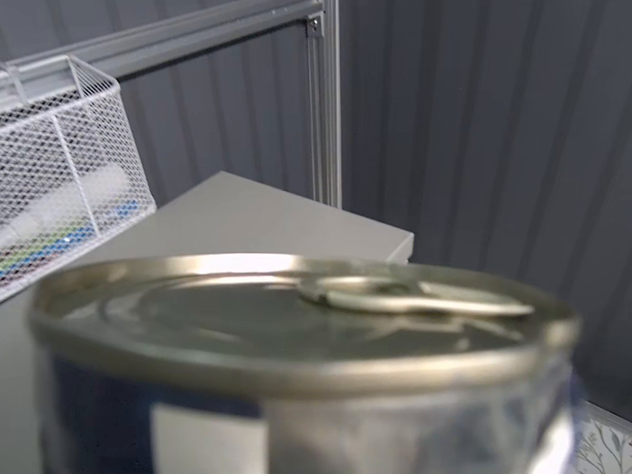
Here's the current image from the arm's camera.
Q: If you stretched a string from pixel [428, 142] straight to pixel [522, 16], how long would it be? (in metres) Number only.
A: 0.180
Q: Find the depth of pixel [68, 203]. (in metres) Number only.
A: 0.344
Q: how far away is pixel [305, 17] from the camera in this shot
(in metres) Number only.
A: 0.671
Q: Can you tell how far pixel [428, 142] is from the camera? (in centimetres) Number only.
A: 67.3
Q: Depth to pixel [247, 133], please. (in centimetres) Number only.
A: 65.2
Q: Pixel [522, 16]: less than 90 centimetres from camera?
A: yes
